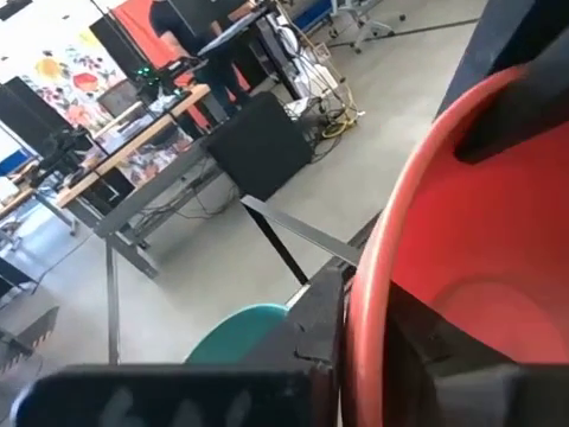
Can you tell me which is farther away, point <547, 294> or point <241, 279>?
Farther: point <241, 279>
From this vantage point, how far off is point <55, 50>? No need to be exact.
It's about 4.0 m away.
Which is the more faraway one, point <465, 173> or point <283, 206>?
Point <283, 206> lies farther out.
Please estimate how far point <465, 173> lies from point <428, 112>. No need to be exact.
Straight line: 2.6 m.
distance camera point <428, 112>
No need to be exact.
That's 2.5 m.
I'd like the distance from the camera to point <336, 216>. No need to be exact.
About 2.2 m from the camera.
